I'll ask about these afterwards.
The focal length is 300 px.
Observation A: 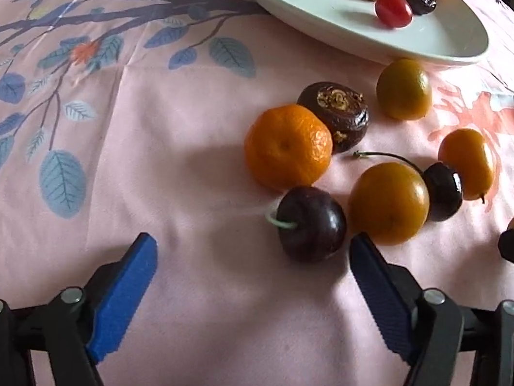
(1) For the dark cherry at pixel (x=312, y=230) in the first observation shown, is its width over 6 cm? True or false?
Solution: false
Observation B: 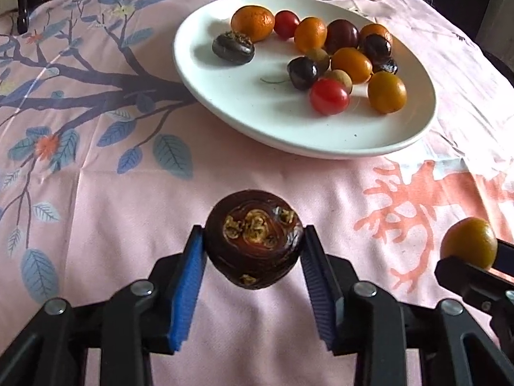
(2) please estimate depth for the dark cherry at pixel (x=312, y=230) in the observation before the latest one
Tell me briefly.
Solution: Depth: 10.7 cm.
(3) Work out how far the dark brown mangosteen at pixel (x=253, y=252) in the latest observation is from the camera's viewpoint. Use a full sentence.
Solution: The camera is 10.7 cm from the dark brown mangosteen at pixel (x=253, y=252) in the latest observation.
